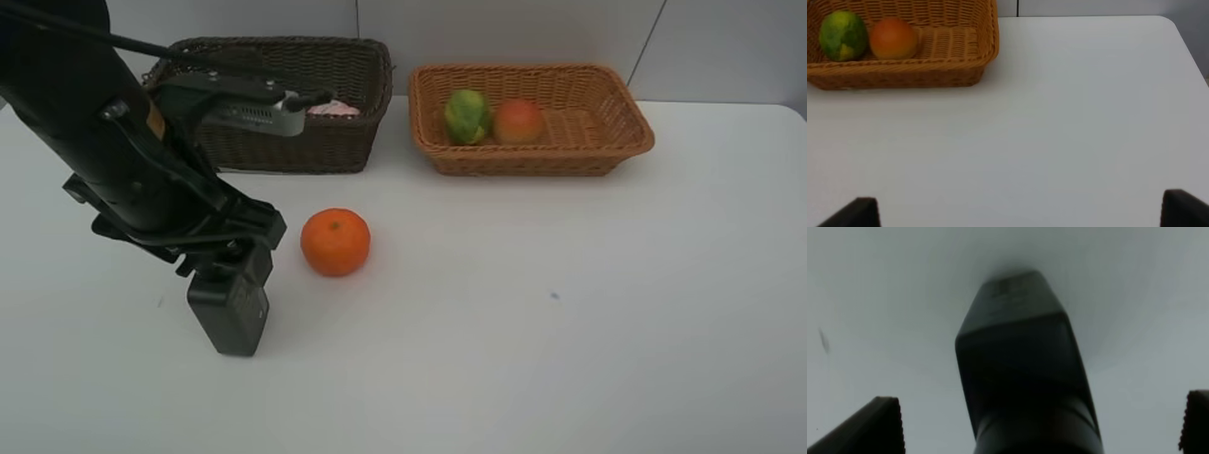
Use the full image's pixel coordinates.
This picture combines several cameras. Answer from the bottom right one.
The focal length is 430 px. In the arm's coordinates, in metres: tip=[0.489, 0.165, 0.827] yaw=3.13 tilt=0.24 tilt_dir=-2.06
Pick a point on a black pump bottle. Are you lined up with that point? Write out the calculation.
Black pump bottle: pixel (1025, 369)
Where the gripper would land: (1044, 407)
Offset right in the picture ≈ -0.005 m
Offset up in the picture ≈ 0.013 m
Picture right, in the arm's axes = (cos(yaw), sin(yaw)) = (cos(3.13), sin(3.13)) = (-1.000, 0.012)
Picture up, in the arm's axes = (-sin(yaw), cos(yaw)) = (-0.012, -1.000)
Move = offset right × picture right + offset up × picture up = -0.005 × (-1.000, 0.012) + 0.013 × (-0.012, -1.000) = (0.005, -0.013) m
Target = tip + move = (0.489, 0.165) + (0.005, -0.013) = (0.494, 0.152) m
Length of the move = √(0.005² + (-0.013)²) = 0.014 m
Lined up (within 0.02 m)? 0.014 < 0.02, so yes
